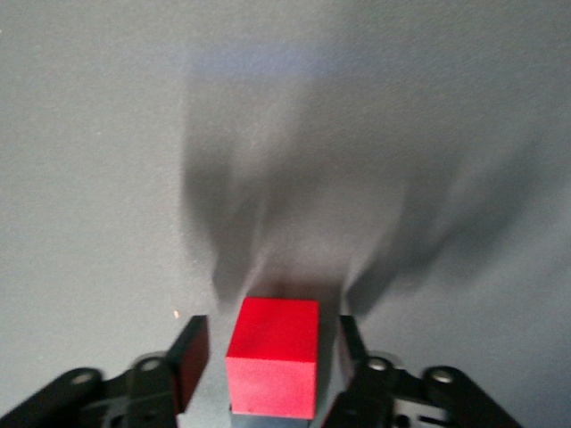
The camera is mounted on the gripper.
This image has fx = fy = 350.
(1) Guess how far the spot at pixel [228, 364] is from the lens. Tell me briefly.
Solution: About 0.127 m from the camera.
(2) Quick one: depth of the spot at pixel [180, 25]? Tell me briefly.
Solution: 0.110 m from the camera.
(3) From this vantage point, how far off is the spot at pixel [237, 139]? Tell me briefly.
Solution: About 0.125 m from the camera.
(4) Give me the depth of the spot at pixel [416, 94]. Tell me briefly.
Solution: Depth: 0.114 m.
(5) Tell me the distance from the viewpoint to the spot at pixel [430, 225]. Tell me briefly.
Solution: The spot at pixel [430, 225] sits about 0.134 m away.
